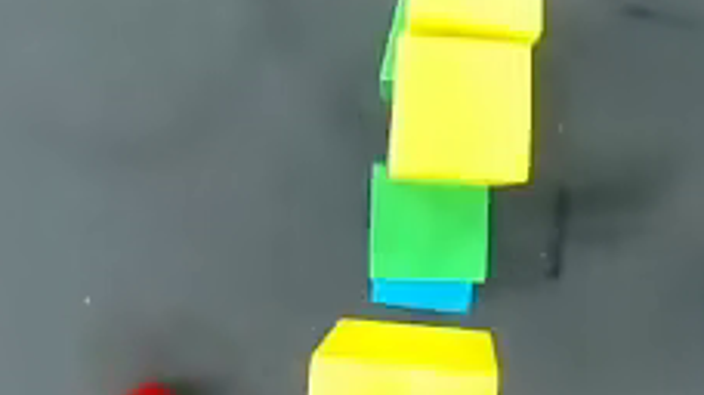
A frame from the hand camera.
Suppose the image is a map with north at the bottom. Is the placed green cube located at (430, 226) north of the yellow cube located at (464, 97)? yes
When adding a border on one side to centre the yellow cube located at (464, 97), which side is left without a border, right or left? left
